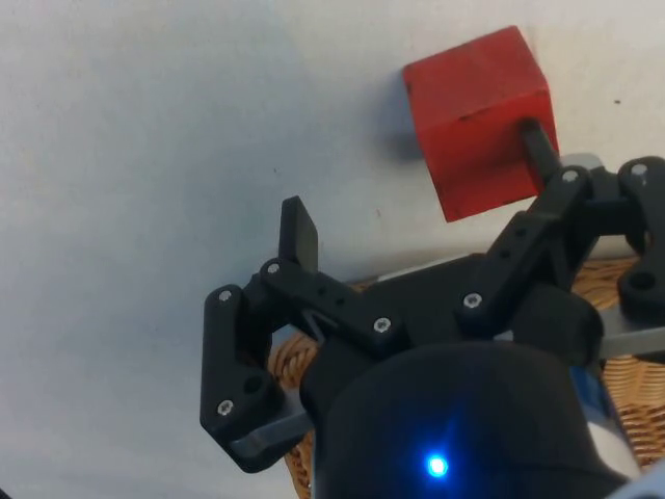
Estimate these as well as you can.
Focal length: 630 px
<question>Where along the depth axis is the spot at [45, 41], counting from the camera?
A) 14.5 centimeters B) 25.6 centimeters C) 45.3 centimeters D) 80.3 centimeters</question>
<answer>B) 25.6 centimeters</answer>
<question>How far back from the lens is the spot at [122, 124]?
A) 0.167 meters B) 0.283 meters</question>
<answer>B) 0.283 meters</answer>
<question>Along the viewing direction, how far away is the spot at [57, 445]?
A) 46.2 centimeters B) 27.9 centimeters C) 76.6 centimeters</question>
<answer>A) 46.2 centimeters</answer>
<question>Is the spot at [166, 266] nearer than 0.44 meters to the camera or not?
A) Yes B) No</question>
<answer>A) Yes</answer>
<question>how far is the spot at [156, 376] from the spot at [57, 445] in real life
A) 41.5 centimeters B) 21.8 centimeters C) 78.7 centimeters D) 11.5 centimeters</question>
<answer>D) 11.5 centimeters</answer>
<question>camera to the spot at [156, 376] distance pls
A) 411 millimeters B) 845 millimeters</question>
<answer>A) 411 millimeters</answer>
